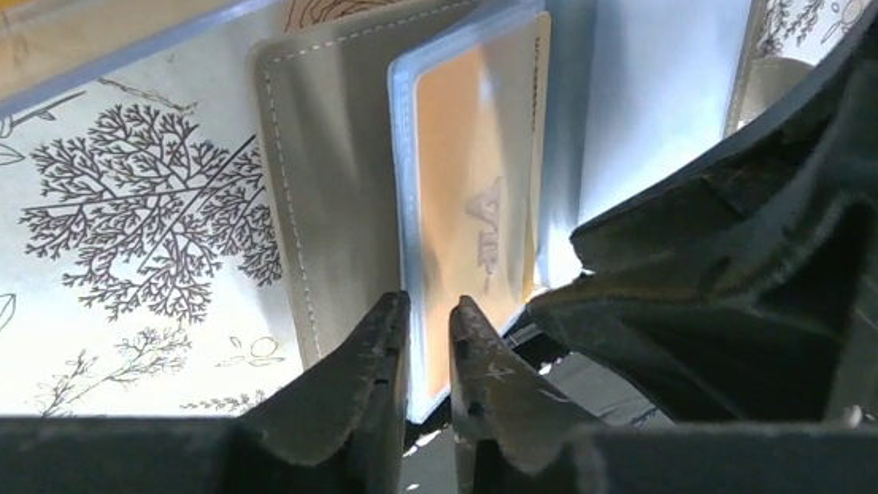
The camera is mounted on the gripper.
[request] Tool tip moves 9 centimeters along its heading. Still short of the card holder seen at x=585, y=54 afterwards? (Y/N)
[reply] N.
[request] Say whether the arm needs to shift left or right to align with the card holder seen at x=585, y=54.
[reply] Right.
